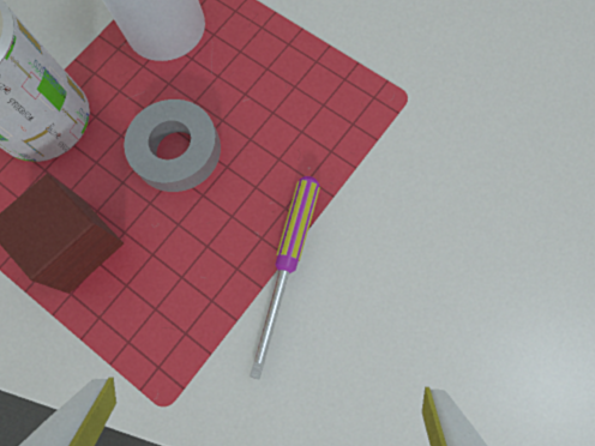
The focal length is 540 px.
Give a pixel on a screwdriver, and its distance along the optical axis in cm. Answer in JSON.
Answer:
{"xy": [287, 259], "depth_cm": 36.7}

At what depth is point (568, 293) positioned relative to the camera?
36.1cm

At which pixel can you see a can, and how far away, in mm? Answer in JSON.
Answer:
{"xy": [4, 78], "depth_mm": 333}

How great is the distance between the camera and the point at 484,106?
1.338ft

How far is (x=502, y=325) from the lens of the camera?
0.359m

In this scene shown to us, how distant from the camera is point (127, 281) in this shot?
15.30 inches

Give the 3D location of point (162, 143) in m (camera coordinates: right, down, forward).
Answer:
(-0.104, -0.062, 0.419)

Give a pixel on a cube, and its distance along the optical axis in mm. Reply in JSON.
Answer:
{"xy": [54, 235], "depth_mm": 348}

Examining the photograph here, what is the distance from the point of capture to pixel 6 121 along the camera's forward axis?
1.187 feet

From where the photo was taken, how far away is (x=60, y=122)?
1.293 ft

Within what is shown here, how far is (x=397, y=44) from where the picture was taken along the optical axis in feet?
1.411

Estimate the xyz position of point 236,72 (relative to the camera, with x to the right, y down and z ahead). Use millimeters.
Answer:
(-48, -121, 433)

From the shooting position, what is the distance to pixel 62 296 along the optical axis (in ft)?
1.277
